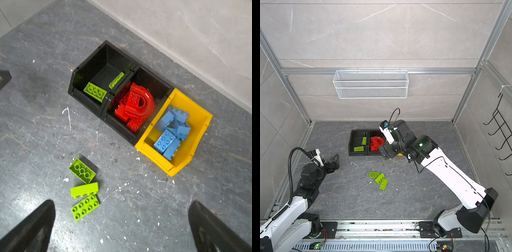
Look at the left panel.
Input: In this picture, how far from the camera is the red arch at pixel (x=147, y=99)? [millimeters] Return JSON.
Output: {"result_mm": 413}
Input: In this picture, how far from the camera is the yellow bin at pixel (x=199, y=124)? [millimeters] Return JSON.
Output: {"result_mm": 382}
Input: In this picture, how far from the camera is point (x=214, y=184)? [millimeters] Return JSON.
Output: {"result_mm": 399}
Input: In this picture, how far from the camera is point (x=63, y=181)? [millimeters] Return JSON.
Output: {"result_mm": 362}
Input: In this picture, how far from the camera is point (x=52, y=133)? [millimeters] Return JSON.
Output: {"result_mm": 397}
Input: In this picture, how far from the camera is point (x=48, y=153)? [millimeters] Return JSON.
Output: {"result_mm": 380}
